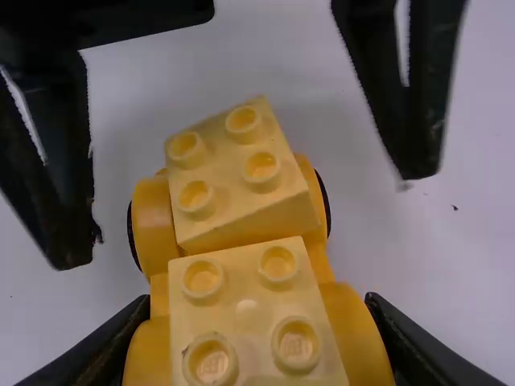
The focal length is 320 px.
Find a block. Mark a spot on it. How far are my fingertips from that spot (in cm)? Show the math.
Where the fingertips would meet: pixel (260, 312), depth ≈ 9.5 cm
Block: pixel (249, 322), depth ≈ 6.3 cm
Forward = object depth - fingertip depth = 6.3 - 9.5 = -3.2 cm
Right of the fingertips ≈ -0.2 cm
Down from the fingertips ≈ -1.0 cm
Straight-line distance = √(forward² + right² + down²) = √((-3.2)² + (-0.2)² + (-1.0)²) = 3.4 cm
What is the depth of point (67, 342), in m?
0.098
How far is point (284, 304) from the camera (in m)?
0.065
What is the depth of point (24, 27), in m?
0.083
